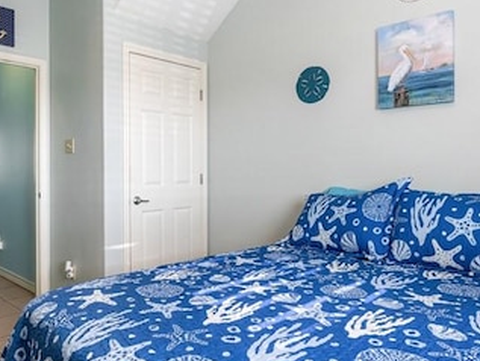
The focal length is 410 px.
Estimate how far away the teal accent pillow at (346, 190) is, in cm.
255.5
